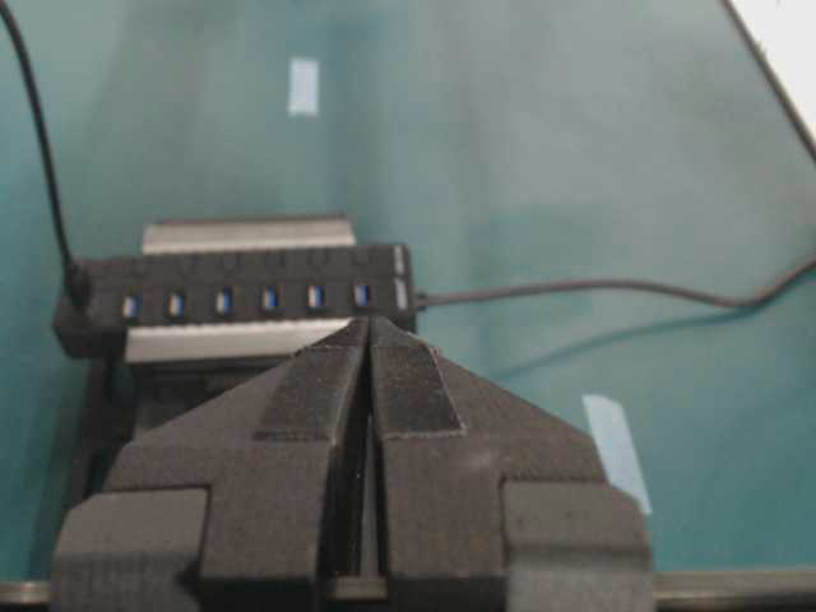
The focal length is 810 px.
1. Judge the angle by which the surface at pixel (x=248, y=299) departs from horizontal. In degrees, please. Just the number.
1
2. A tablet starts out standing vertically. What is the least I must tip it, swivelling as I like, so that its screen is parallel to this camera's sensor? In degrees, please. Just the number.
51
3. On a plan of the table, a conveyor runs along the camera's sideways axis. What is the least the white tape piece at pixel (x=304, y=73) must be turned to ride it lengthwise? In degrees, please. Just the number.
86
